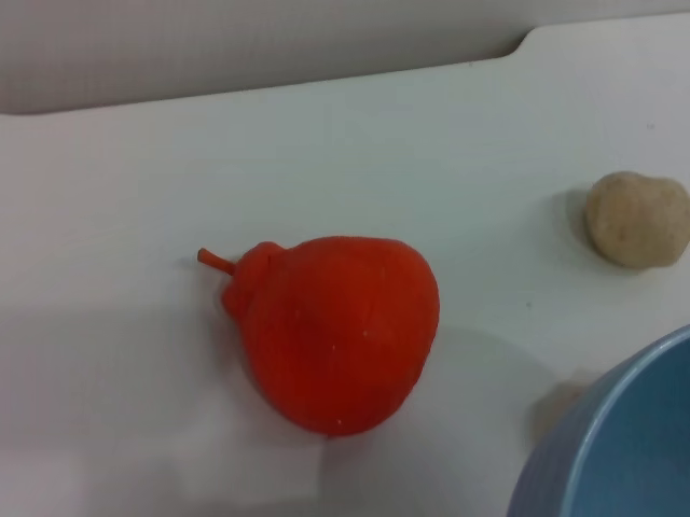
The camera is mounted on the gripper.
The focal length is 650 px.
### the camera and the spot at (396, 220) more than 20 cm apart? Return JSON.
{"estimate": true}

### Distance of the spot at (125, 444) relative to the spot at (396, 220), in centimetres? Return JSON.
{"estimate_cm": 17.2}

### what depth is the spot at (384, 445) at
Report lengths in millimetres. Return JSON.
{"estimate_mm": 279}

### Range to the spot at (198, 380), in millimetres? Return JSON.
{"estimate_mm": 267}

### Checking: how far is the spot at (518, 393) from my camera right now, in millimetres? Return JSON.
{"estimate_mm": 313}

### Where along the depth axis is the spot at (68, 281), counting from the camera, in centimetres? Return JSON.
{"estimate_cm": 27.0}

